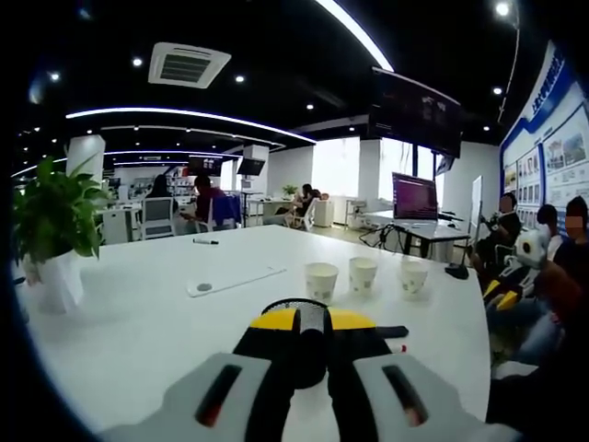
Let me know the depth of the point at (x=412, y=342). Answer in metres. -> 0.259
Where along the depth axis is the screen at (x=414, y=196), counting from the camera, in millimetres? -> 867
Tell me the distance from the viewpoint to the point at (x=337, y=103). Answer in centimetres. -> 356.5
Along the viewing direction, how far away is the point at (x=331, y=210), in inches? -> 187.8
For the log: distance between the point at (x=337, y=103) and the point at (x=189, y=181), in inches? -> 183.1
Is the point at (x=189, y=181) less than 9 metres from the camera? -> yep
